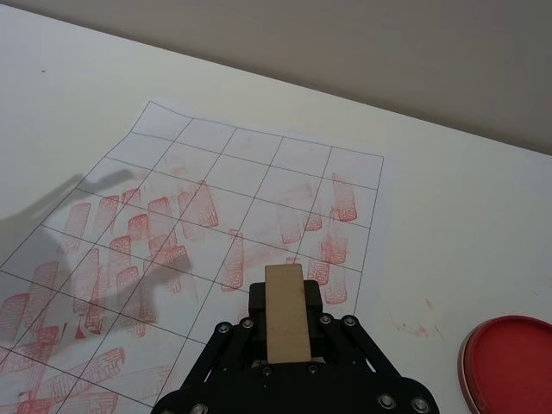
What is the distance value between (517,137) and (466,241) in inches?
5.23

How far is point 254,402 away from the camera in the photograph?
0.10 meters

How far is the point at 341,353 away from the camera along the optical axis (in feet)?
0.42

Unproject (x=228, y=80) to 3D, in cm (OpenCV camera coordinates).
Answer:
(-4.3, -11.1, 29.6)

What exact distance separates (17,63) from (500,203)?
41.1 centimetres

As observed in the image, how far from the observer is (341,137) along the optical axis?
261 millimetres

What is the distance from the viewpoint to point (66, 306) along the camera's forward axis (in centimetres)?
18.8

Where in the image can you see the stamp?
[286,310]

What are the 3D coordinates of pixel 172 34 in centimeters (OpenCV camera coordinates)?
(-10.7, -17.6, 34.3)

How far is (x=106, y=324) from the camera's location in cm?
18.4

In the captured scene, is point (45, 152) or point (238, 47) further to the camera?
point (238, 47)

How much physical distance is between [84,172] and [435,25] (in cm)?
27.8

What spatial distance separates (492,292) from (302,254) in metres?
0.11

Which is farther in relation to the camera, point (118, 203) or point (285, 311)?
point (118, 203)

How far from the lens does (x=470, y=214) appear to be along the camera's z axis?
0.23m

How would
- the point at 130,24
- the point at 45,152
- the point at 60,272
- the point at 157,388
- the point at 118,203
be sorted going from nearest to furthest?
the point at 157,388
the point at 60,272
the point at 118,203
the point at 45,152
the point at 130,24

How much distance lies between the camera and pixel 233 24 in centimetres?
31.3

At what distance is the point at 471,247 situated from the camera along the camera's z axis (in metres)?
0.21
